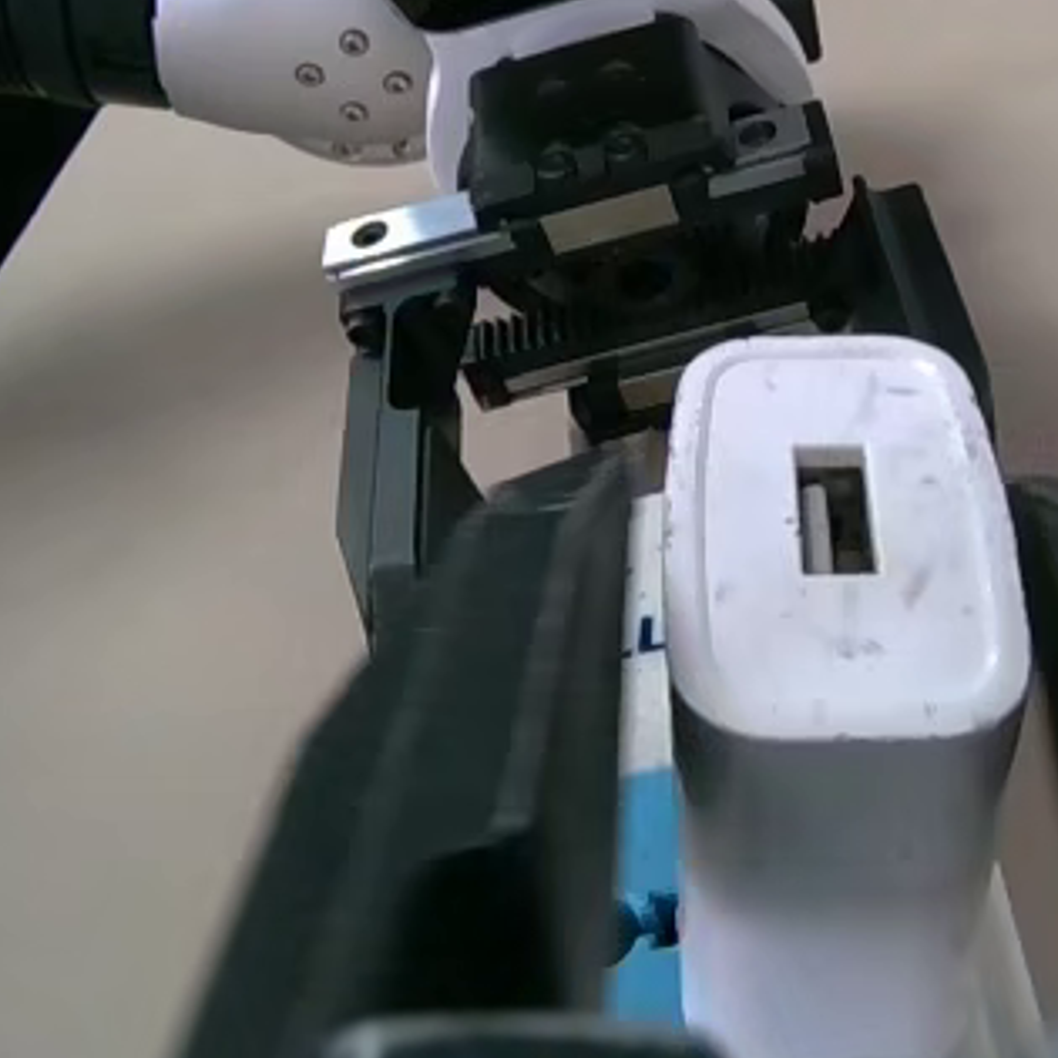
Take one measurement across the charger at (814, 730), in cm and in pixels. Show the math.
True size: about 2.2 cm
Edge pixels: (673, 730), (1019, 730)
Apparent size = 1019 - 673 = 346 px
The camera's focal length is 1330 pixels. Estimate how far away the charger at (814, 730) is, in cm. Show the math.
Distance = focal length * true size / apparent size = 1330 * 2.2 / 346 = 8.5 cm
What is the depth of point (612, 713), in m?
0.089
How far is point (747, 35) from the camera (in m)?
0.205
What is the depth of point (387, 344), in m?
0.189
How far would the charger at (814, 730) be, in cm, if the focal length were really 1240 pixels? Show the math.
Distance = focal length * true size / apparent size = 1240 * 2.2 / 346 = 7.9 cm
